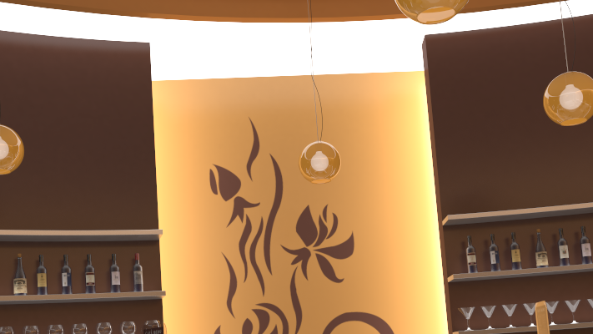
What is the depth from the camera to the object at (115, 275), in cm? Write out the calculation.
Opposite edges: (114, 253), (115, 292)
Physical span across the line of sight ~ 28.0 cm
Span in pixels = sqrt((115 - 114)**2 + (292 - 253)**2) = 39 px
Focal length ~ 740 px
Distance from the camera = focal length * physical span / span in pixels = 740 * 28.0 / 39 = 531.3 cm
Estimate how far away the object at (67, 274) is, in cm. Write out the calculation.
Opposite edges: (66, 254), (67, 294)
Physical span across the line of sight ~ 27.9 cm
Span in pixels = sqrt((67 - 66)**2 + (294 - 254)**2) = 40 px
Distance from the camera = focal length * physical span / span in pixels = 740 * 27.9 / 40 = 516.1 cm
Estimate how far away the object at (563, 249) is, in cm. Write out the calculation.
Opposite edges: (561, 228), (564, 266)
Physical span across the line of sight ~ 28.1 cm
Span in pixels = sqrt((564 - 561)**2 + (266 - 228)**2) = 38 px
Distance from the camera = focal length * physical span / span in pixels = 740 * 28.1 / 38 = 547.2 cm
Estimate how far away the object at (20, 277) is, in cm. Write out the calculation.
Opposite edges: (19, 255), (19, 295)
Physical span across the line of sight ~ 27.7 cm
Span in pixels = 295 - 255 = 40 px
Distance from the camera = focal length * physical span / span in pixels = 740 * 27.7 / 40 = 512.5 cm
